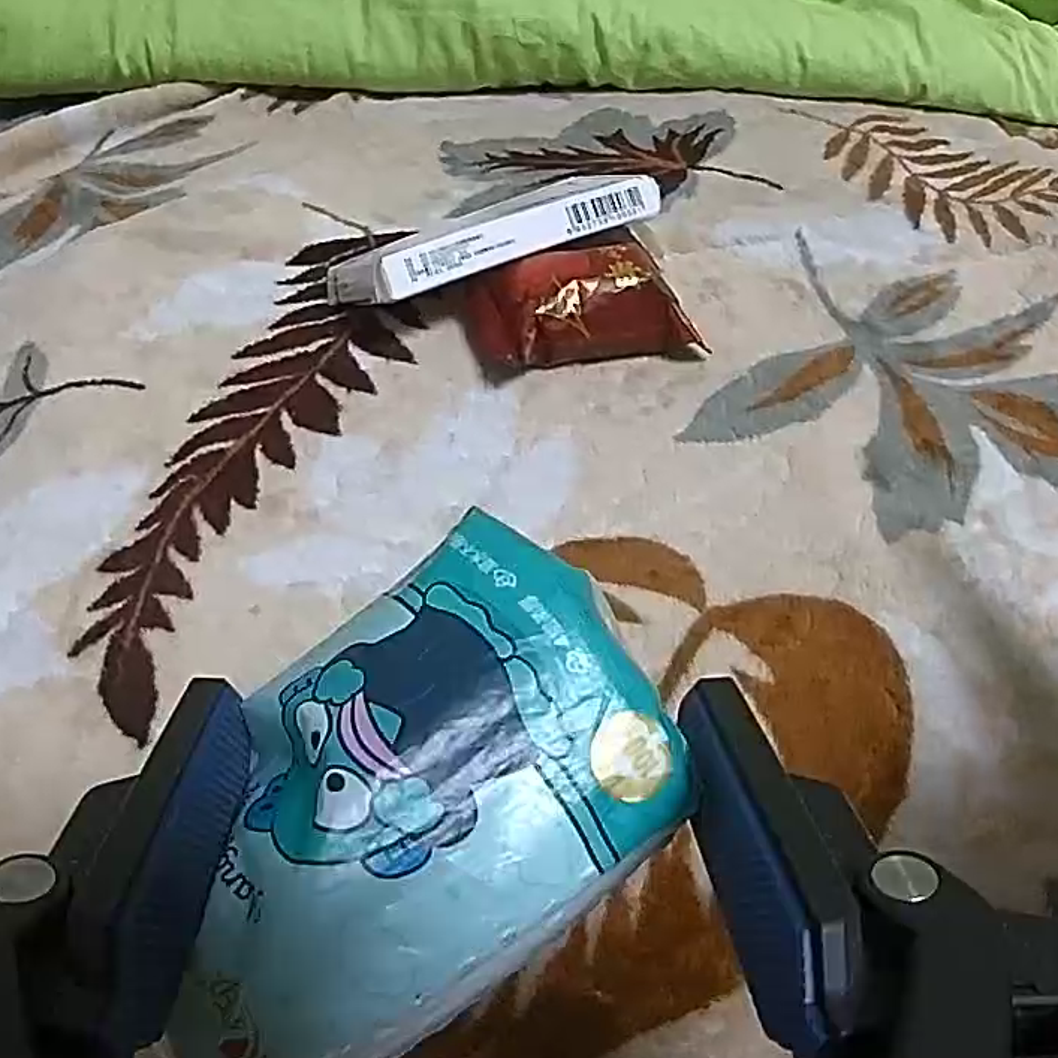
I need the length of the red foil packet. 70 mm
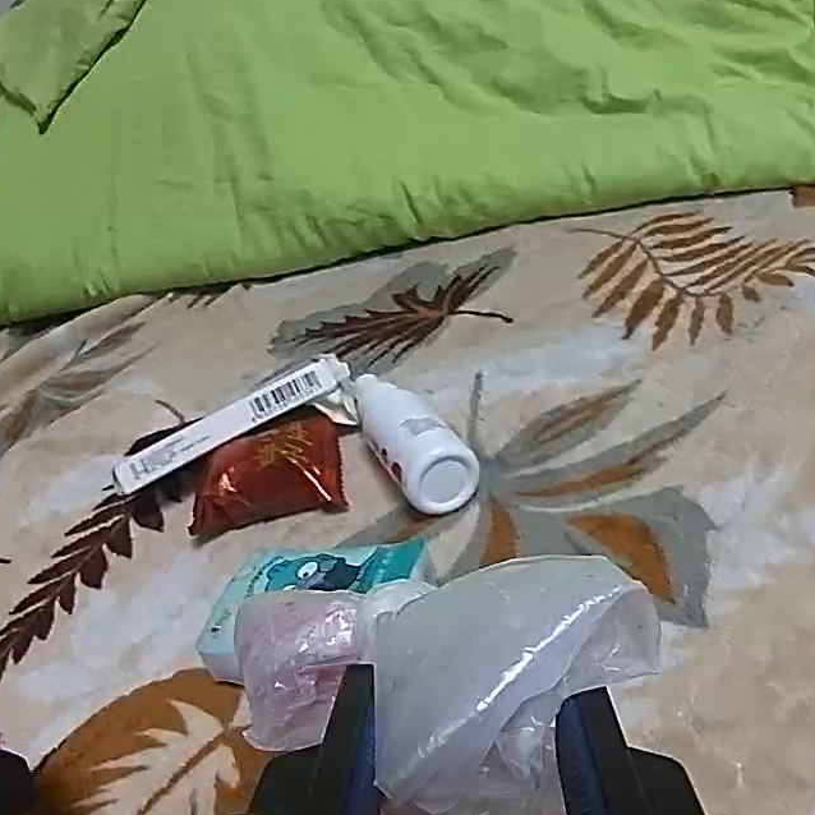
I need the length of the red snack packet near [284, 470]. 64 mm
